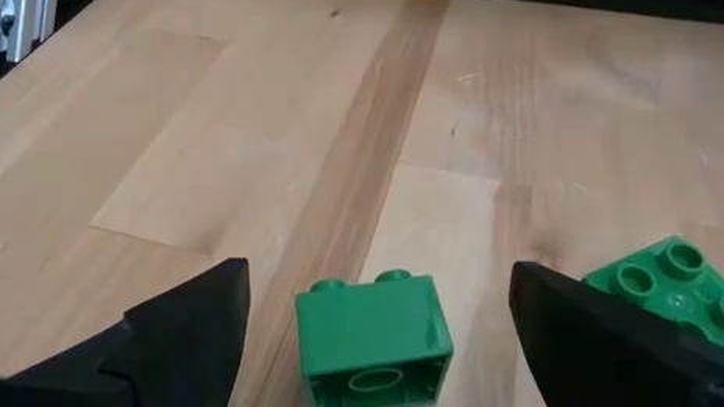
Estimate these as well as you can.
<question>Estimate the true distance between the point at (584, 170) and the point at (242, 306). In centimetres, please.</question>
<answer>approx 13.3 centimetres</answer>
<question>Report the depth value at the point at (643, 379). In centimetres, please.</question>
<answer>Around 7.0 centimetres.</answer>
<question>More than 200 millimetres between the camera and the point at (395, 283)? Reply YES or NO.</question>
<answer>NO</answer>
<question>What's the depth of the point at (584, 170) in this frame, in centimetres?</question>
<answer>Approximately 17.7 centimetres.</answer>
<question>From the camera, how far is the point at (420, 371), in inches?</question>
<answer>Depth: 4.8 inches.</answer>
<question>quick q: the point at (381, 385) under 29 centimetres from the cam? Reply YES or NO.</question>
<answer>YES</answer>
